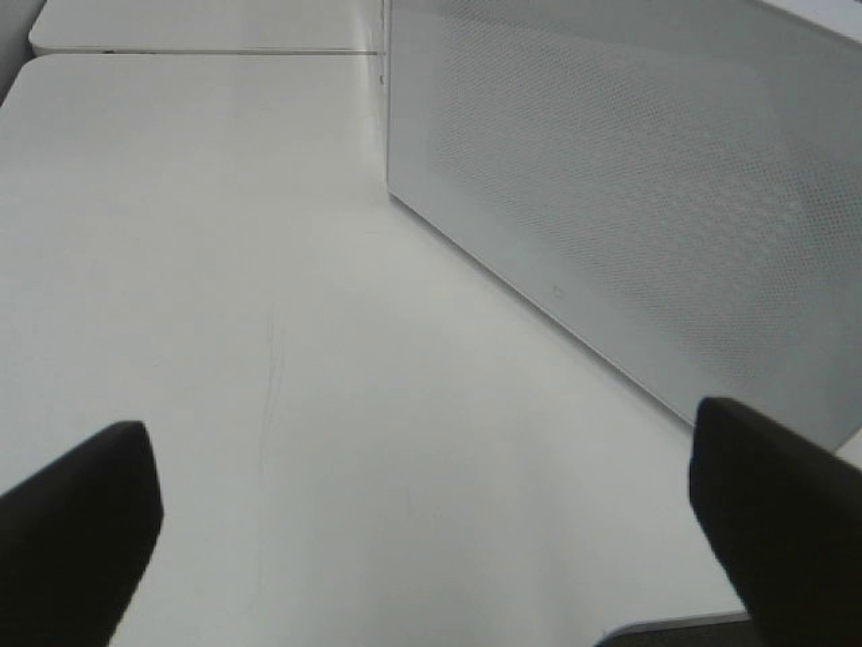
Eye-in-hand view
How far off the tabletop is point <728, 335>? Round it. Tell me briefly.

Relative to the tabletop, the height of point <728, 335> is 9 cm.

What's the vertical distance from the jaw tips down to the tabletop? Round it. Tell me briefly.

The tool tip's height over the tabletop is 25 cm.

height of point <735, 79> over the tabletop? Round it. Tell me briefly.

Point <735, 79> is 22 cm above the tabletop.

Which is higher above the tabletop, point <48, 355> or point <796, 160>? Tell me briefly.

The one that's higher is point <796, 160>.

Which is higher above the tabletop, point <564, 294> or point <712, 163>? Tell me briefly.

The one that's higher is point <712, 163>.

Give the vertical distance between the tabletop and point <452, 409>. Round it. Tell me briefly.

Relative to the tabletop, the height of point <452, 409> is 0 cm.

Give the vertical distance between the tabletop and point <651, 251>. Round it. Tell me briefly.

Measured up from the tabletop, point <651, 251> is at 11 cm.

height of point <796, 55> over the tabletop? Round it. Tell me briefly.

Relative to the tabletop, the height of point <796, 55> is 23 cm.

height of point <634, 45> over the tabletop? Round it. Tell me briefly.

Relative to the tabletop, the height of point <634, 45> is 21 cm.

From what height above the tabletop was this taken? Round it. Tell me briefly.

The lens's height over the tabletop is 36 cm.

